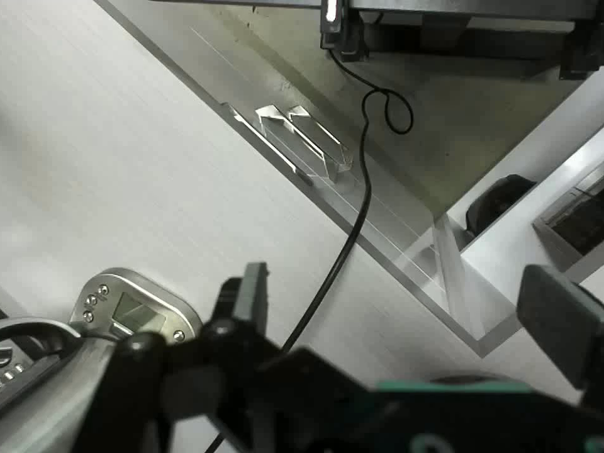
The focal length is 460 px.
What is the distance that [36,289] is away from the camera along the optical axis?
0.627m

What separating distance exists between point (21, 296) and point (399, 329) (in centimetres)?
51.0

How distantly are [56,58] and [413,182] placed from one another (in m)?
1.032

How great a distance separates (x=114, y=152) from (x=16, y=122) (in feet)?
0.447

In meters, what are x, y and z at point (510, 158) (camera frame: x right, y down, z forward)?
(0.541, -0.177, 1.193)

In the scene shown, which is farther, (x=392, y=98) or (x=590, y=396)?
(x=392, y=98)

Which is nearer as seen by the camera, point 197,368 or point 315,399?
point 315,399

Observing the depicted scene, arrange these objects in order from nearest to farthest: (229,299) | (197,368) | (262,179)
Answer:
1. (197,368)
2. (229,299)
3. (262,179)

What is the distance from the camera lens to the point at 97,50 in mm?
512

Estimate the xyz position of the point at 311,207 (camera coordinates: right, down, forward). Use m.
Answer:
(0.010, -0.020, 0.494)

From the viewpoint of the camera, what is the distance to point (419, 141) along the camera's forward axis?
4.360 feet

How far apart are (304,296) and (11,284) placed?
1.366 feet

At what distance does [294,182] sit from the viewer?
49.5 cm

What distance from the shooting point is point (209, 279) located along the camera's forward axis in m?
0.551

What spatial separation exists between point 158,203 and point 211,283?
0.113 m

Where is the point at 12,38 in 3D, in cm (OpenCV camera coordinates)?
(-33.3, -21.7, 53.7)

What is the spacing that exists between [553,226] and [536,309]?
717 mm

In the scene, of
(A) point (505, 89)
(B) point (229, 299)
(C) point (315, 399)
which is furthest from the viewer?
(A) point (505, 89)

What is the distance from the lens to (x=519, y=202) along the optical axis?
0.858m

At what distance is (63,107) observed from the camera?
54.3cm

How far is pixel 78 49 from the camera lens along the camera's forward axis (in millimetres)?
518

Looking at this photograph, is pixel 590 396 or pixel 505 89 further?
pixel 505 89

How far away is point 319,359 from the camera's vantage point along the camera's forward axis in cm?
9.8
